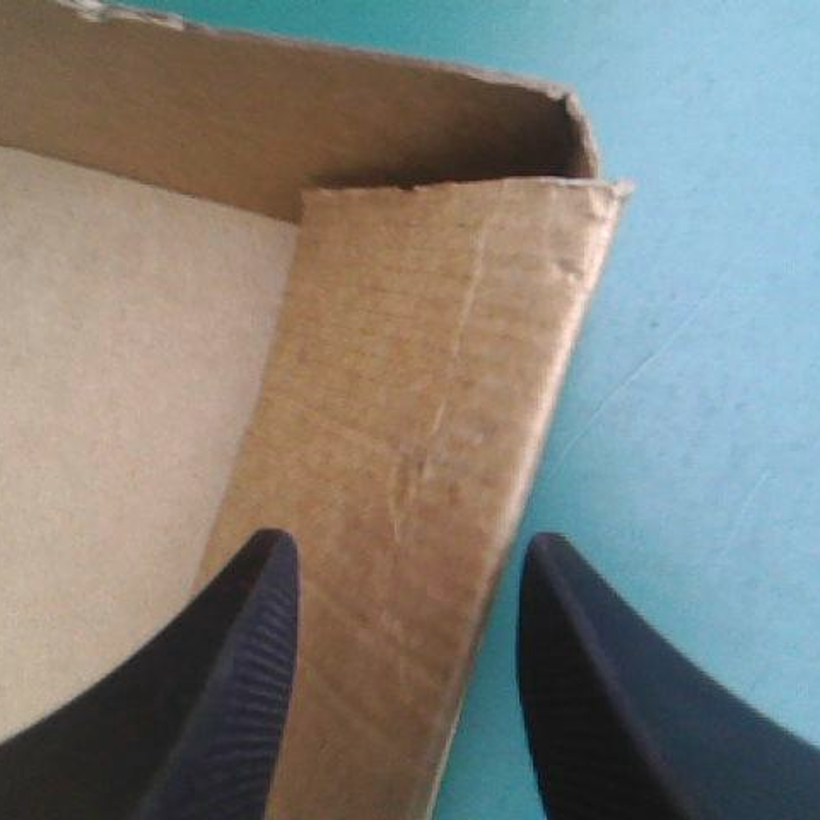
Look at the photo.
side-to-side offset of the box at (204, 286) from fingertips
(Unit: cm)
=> 6.1 cm left.
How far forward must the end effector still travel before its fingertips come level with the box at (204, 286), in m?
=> 0.146 m.
